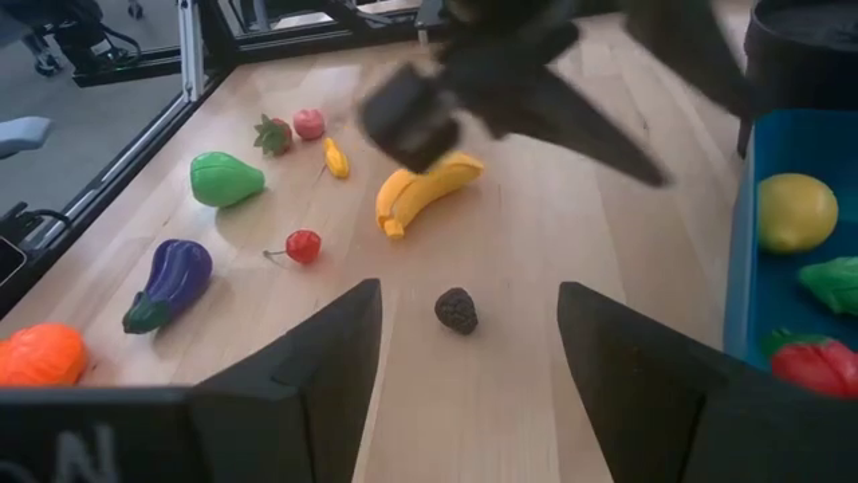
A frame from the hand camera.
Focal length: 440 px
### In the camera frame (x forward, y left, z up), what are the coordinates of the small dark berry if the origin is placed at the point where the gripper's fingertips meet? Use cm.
(14.7, -0.5, -2.1)

